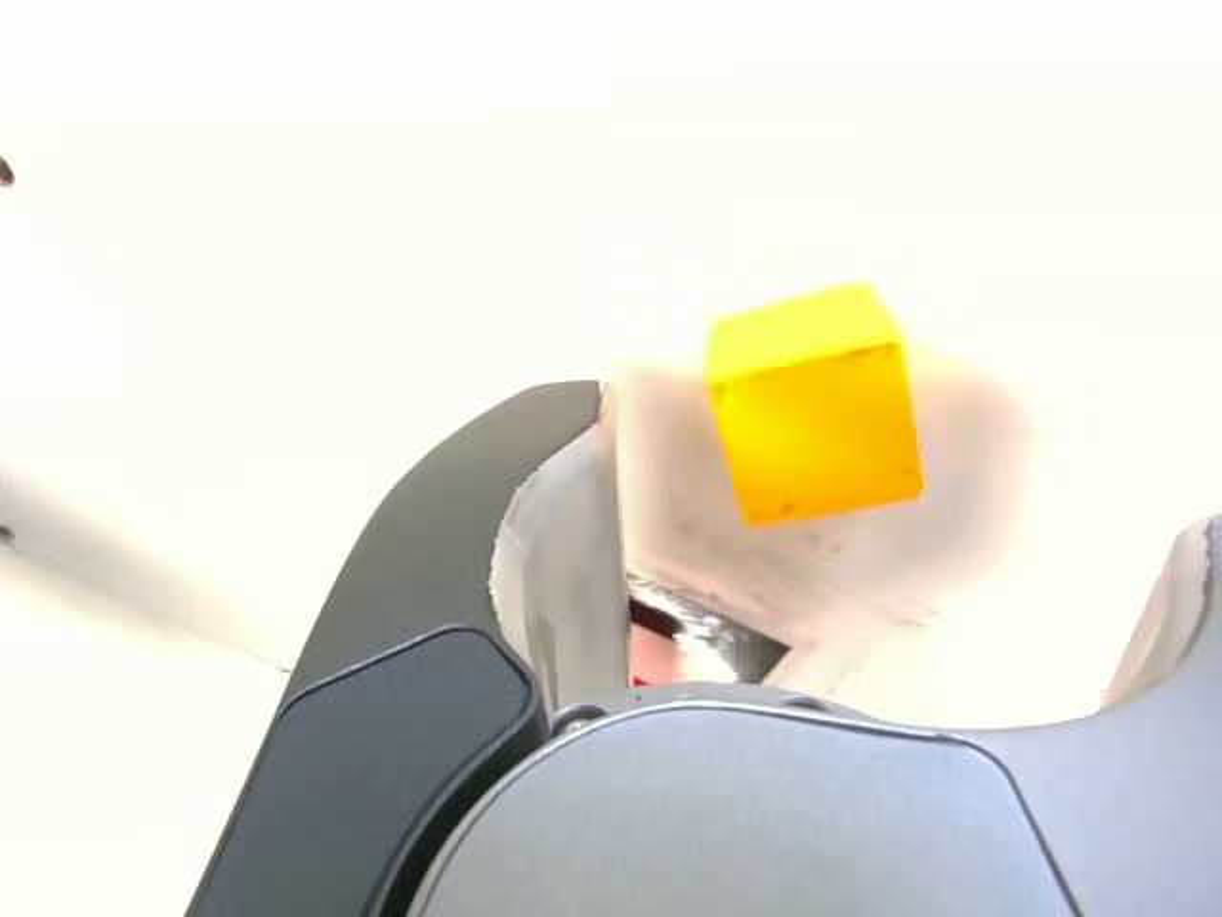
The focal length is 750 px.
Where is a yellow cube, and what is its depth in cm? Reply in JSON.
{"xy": [804, 373], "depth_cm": 14.7}
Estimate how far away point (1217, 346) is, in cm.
16.0
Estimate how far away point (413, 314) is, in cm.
19.7
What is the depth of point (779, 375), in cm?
14.9
